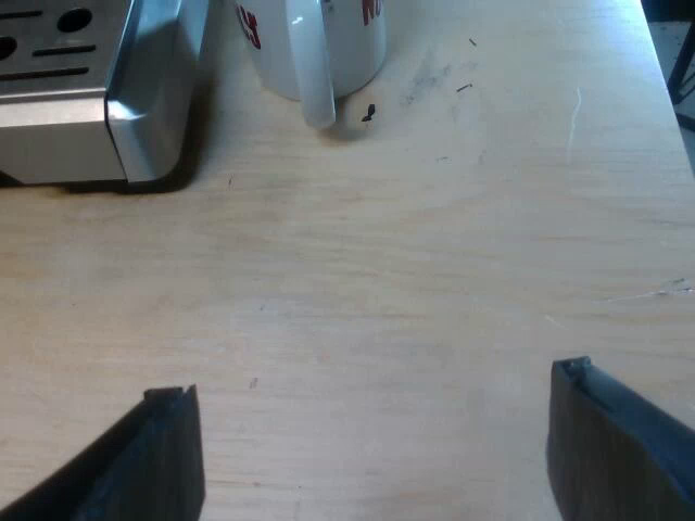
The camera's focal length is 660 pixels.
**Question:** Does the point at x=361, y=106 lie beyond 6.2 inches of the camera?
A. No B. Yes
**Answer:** B. Yes

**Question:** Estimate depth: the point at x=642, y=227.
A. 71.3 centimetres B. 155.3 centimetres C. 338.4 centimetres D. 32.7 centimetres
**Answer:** D. 32.7 centimetres

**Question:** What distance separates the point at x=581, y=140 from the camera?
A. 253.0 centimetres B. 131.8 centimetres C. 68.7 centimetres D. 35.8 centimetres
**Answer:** D. 35.8 centimetres

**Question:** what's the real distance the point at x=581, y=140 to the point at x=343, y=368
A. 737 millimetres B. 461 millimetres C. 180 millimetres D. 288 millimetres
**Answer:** C. 180 millimetres

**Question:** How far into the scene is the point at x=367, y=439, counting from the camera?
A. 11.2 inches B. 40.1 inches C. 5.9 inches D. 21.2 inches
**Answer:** A. 11.2 inches

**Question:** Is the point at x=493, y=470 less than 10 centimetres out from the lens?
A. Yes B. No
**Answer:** B. No

